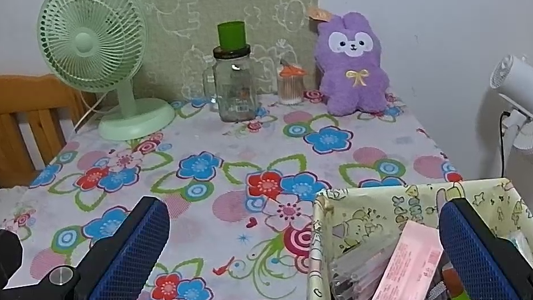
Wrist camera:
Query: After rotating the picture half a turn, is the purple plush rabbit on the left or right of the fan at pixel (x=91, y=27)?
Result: left
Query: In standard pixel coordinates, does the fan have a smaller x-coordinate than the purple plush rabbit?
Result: yes
